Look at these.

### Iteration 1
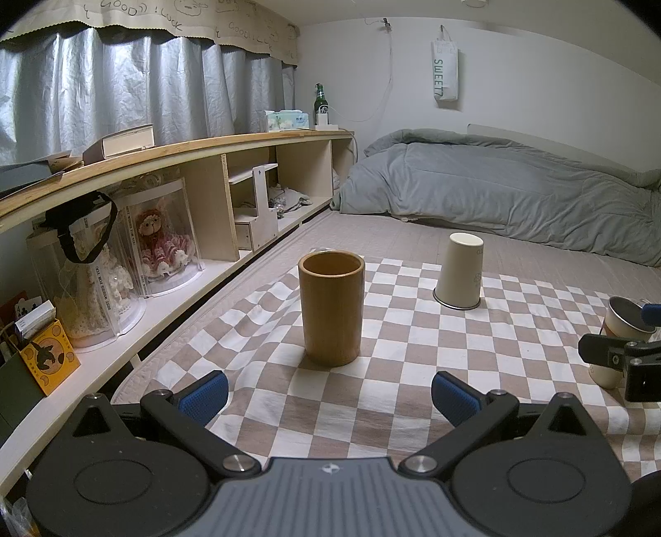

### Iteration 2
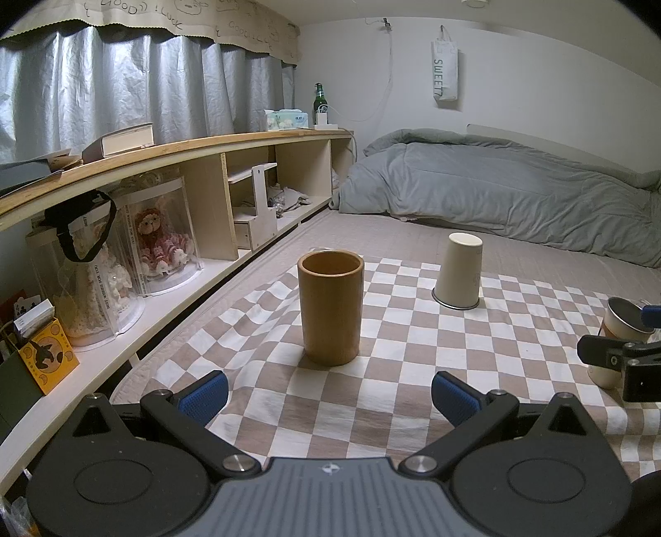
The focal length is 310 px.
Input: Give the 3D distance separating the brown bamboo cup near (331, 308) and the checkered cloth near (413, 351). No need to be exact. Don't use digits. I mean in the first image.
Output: five inches
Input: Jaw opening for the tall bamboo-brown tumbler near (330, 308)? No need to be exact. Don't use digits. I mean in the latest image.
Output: three inches
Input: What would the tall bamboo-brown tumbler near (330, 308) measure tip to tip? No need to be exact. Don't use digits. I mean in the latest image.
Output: five inches
